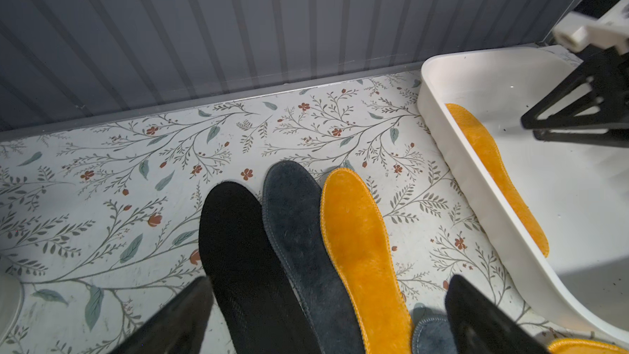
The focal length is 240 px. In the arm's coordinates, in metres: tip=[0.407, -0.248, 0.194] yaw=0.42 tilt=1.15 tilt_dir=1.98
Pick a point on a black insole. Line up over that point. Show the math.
Black insole: at (272, 335)
Going straight down, the gripper lands at: (322, 328)
Offset right in the picture: about -0.048 m
Offset up in the picture: about -0.005 m
Picture right, in the arm's axes = (cos(yaw), sin(yaw)) = (cos(0.42), sin(0.42)) = (0.913, 0.408)
Picture up, in the arm's axes = (-sin(yaw), cos(yaw)) = (-0.408, 0.913)
Move = offset right * picture right + offset up * picture up = -0.048 * (0.913, 0.408) + (-0.005) * (-0.408, 0.913) = (-0.042, -0.024) m
New position = tip + move = (0.407, -0.248) + (-0.042, -0.024) = (0.365, -0.272) m
Length of the move = sqrt((-0.042)^2 + (-0.024)^2) = 0.048 m
Lined up to begin with (within 0.02 m)? 0.048 >= 0.02, so no
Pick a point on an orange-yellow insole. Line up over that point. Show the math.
Orange-yellow insole: at (477, 136)
Going straight down, the gripper lands at: (322, 328)
Offset right in the picture: about 0.222 m
Offset up in the picture: about 0.214 m
Picture right, in the arm's axes = (cos(yaw), sin(yaw)) = (cos(0.42), sin(0.42)) = (0.913, 0.408)
Picture up, in the arm's axes = (-sin(yaw), cos(yaw)) = (-0.408, 0.913)
Move = offset right * picture right + offset up * picture up = 0.222 * (0.913, 0.408) + 0.214 * (-0.408, 0.913) = (0.115, 0.286) m
New position = tip + move = (0.407, -0.248) + (0.115, 0.286) = (0.522, 0.038) m
Length of the move = sqrt(0.115^2 + 0.286^2) = 0.308 m
Lined up to begin with (within 0.02 m)? 0.308 >= 0.02, so no
